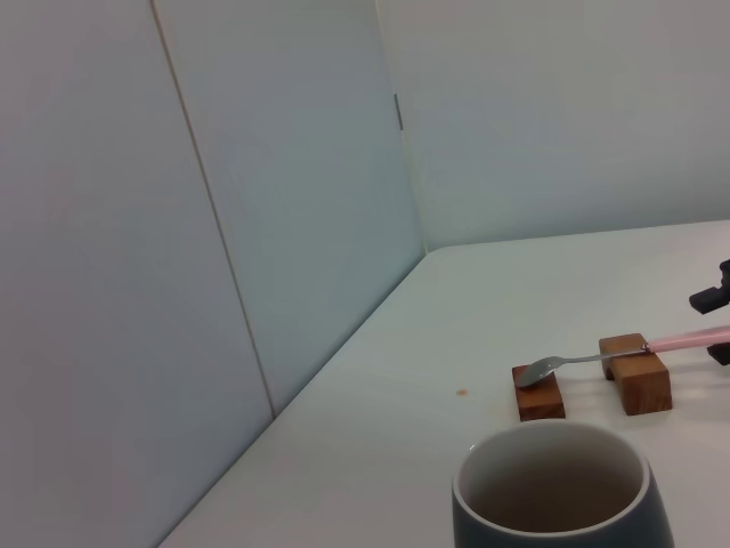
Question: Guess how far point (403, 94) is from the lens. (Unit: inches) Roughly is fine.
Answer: 32

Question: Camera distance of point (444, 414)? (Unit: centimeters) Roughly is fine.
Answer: 51

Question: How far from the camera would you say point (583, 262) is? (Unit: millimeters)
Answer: 725

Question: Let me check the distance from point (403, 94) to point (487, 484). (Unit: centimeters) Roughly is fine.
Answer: 60

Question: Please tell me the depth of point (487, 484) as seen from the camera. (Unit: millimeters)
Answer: 301

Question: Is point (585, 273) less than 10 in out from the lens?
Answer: No.

